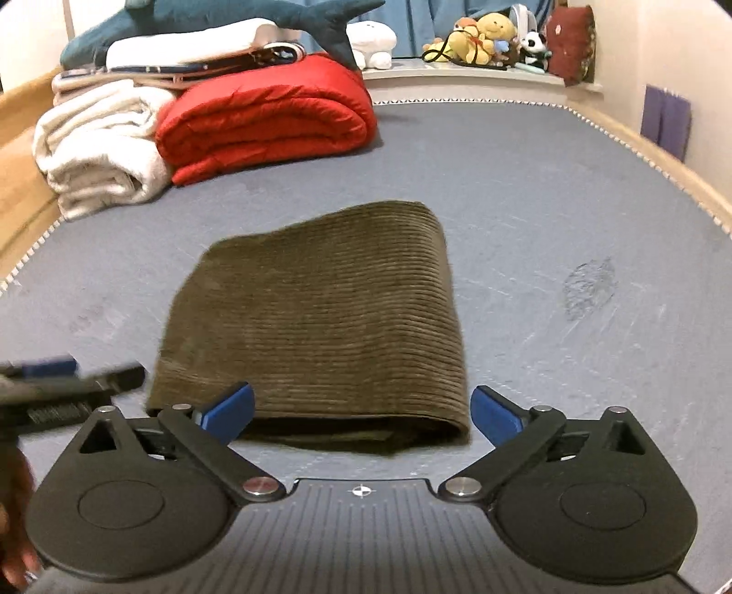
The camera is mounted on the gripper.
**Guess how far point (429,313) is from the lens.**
25.4 centimetres.

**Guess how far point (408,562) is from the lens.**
4.0 centimetres.

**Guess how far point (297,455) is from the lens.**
28.3 centimetres.

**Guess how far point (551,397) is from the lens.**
29.1 centimetres.

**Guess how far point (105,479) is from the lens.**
4.8 centimetres.

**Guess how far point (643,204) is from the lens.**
52.9 centimetres.

